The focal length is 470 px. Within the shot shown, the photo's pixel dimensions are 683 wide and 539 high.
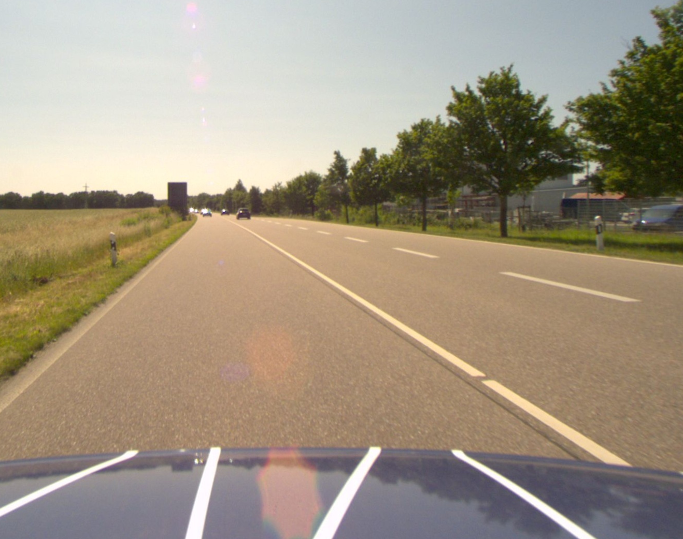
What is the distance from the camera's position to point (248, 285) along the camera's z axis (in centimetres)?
987

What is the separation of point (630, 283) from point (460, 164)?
17.2m

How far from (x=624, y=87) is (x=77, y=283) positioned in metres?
17.1

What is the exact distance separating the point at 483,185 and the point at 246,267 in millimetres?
18438

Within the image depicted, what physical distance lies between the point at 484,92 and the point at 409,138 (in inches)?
396

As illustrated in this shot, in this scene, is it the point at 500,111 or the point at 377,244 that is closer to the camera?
the point at 377,244

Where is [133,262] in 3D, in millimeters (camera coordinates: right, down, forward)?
(-6321, -135, 13375)

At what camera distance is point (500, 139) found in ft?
88.4

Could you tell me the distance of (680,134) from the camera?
18.9m

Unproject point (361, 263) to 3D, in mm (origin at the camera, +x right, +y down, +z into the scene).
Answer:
(382, -200, 13795)

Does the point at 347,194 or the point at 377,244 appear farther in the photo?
the point at 347,194

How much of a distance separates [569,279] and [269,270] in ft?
21.0

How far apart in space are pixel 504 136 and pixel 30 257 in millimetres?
22057

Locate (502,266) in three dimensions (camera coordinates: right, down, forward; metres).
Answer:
(3.66, -0.13, 13.09)

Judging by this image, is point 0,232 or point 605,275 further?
point 0,232

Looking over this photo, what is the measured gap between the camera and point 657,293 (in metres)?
9.74

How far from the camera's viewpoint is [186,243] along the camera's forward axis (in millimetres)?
21103

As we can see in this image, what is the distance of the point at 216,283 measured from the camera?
10077 mm

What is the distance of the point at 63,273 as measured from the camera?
37.6 feet

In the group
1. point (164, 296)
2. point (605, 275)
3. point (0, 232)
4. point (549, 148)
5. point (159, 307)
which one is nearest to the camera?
point (159, 307)

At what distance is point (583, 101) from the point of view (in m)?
18.4

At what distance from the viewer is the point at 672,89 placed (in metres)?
17.2

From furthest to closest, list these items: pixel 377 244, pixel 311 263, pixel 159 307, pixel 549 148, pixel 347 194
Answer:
1. pixel 347 194
2. pixel 549 148
3. pixel 377 244
4. pixel 311 263
5. pixel 159 307
